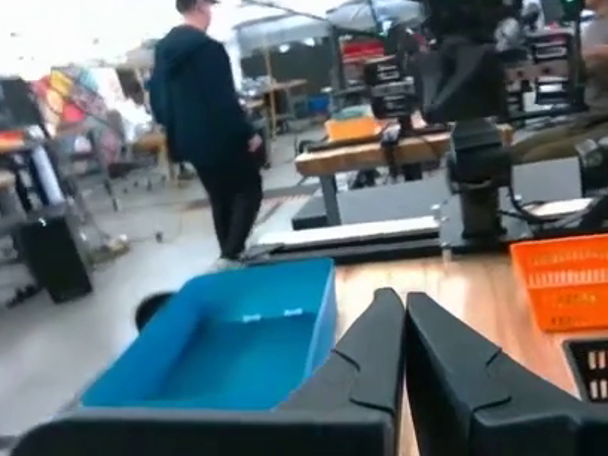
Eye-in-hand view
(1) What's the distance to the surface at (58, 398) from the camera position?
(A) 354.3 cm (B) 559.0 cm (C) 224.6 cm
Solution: (C) 224.6 cm
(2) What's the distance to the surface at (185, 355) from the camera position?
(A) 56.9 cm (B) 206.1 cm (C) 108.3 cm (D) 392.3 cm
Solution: (A) 56.9 cm
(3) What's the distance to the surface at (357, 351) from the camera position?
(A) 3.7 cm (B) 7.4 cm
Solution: (B) 7.4 cm
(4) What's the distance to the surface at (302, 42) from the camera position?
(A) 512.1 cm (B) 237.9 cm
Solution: (A) 512.1 cm
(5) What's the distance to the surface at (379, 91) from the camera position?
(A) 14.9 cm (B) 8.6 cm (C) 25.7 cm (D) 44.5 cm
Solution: (D) 44.5 cm
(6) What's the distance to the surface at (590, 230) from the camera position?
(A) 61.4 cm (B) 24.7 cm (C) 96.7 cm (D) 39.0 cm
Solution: (A) 61.4 cm
